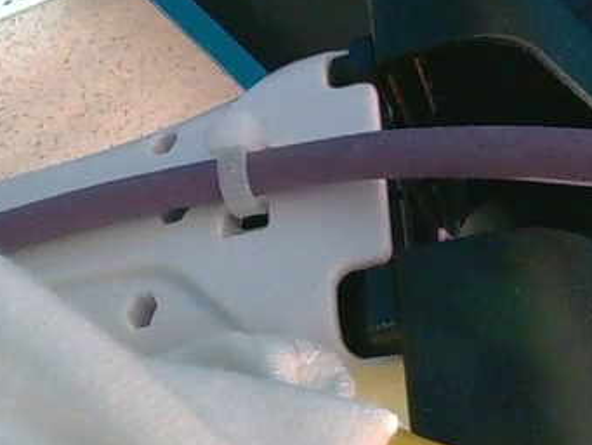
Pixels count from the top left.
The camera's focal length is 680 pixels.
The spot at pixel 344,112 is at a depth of 11.1 centimetres.
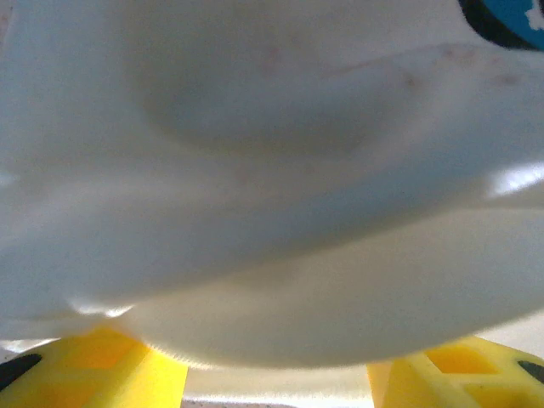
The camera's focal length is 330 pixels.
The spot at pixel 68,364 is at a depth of 6.3 centimetres.
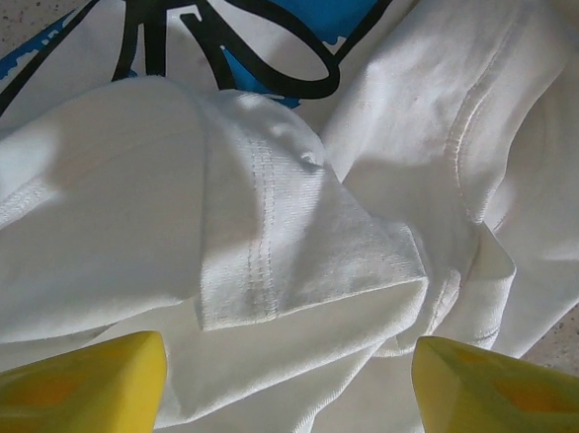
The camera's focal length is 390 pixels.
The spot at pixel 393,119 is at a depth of 17.2 centimetres.
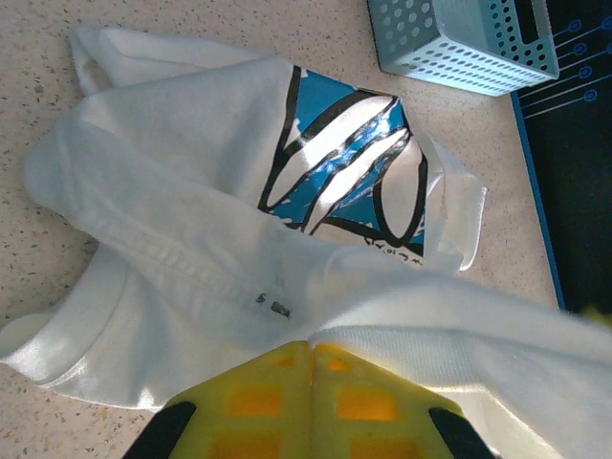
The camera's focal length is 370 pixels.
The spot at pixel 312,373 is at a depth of 7.5 centimetres.
